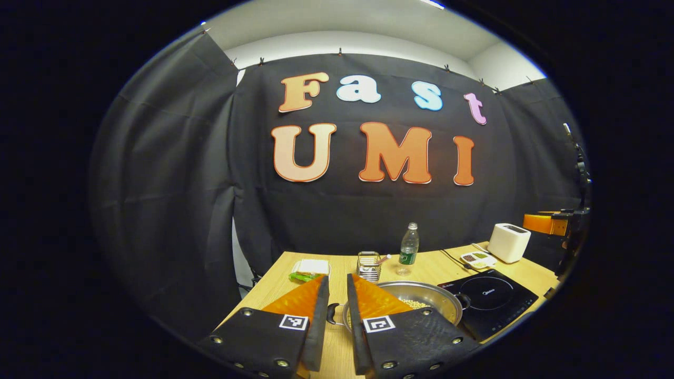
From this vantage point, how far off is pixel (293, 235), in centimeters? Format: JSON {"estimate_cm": 80.9}
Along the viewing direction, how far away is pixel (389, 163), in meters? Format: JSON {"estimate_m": 0.737}
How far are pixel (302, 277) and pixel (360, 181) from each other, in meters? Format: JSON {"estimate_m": 0.512}
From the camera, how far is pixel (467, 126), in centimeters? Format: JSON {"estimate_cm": 67.9}
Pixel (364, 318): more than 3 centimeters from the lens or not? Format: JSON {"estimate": true}
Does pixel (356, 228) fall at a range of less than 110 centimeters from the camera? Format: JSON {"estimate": true}
